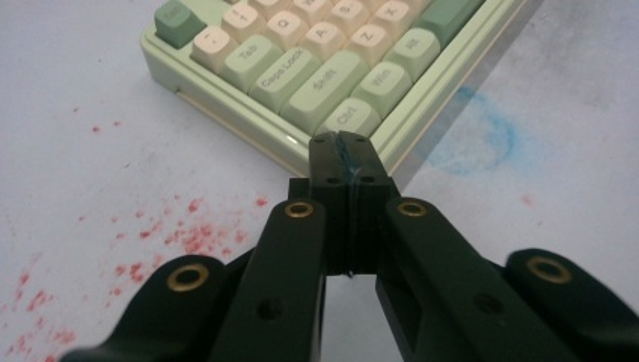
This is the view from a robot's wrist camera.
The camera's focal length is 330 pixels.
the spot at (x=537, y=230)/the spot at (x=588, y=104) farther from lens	The spot at (x=588, y=104).
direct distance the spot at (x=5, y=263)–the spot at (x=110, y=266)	5.3 cm.
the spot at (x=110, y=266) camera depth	14.2 cm.
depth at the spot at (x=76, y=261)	14.5 cm.
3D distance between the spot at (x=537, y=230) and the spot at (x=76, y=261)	19.6 cm.
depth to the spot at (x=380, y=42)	14.2 cm.
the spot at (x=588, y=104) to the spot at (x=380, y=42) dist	10.0 cm.
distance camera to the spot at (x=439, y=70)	14.1 cm.
